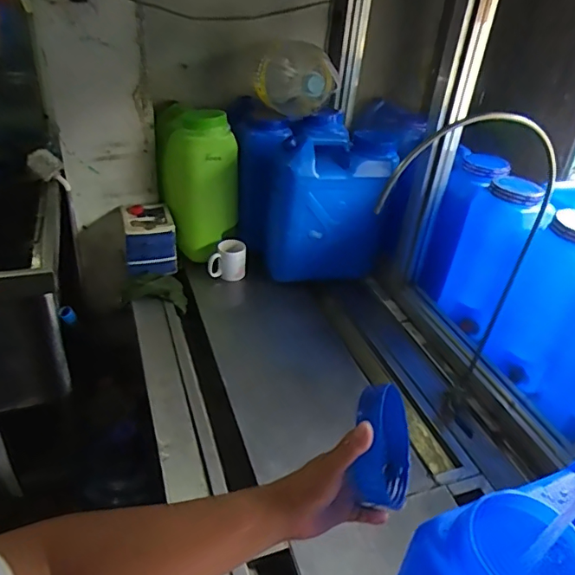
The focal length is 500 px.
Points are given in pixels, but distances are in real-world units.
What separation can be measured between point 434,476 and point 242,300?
0.695 meters

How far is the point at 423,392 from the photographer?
1.186m

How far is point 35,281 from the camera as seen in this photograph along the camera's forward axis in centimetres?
104.8

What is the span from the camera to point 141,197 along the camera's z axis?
4.830ft

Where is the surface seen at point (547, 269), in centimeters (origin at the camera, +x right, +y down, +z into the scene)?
(53.4, -3.6, 103.4)

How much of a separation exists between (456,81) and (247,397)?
80.3cm

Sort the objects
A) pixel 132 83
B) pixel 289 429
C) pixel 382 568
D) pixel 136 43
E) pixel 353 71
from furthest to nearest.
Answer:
pixel 353 71 > pixel 136 43 > pixel 132 83 > pixel 289 429 > pixel 382 568

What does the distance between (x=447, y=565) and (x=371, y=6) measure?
142.2 centimetres

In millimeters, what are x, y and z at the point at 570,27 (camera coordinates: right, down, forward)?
(694, -639, 1235)

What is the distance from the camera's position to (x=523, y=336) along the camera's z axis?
111.7cm

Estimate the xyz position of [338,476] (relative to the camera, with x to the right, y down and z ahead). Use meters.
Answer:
(0.047, 0.176, 0.469)

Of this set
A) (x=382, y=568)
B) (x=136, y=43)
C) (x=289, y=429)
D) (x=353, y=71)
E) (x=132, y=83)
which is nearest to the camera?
(x=382, y=568)

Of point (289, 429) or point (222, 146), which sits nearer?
point (289, 429)

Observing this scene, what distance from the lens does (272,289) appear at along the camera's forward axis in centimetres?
142.5

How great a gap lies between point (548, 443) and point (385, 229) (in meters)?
0.633

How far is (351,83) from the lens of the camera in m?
1.576

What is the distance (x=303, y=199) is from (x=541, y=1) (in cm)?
73.3

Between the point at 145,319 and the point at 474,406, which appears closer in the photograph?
the point at 474,406

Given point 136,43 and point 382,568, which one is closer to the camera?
point 382,568

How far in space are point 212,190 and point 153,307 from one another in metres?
0.351

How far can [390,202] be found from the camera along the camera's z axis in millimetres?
1289

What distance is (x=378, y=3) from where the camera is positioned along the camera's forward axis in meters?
1.432

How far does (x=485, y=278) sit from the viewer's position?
4.012 feet
